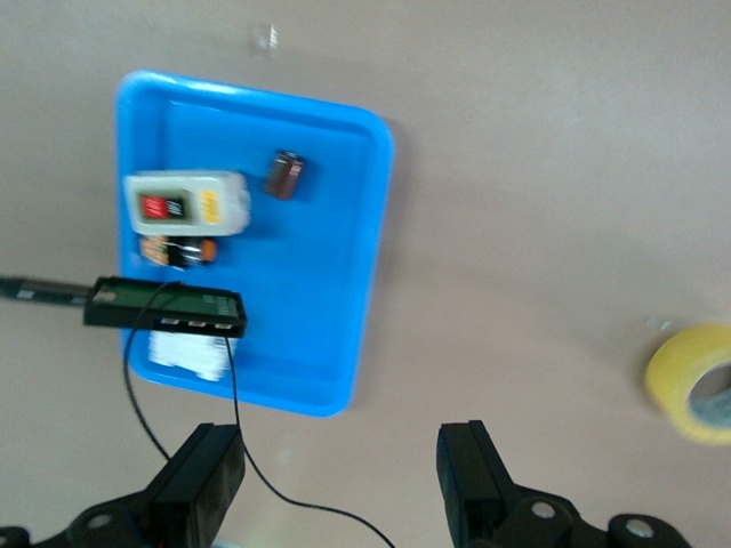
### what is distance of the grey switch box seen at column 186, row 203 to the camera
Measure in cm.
40.8

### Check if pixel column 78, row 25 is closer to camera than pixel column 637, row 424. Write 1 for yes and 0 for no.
1

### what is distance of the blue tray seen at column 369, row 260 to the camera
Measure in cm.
43.3

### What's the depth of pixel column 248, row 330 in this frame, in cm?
50.6

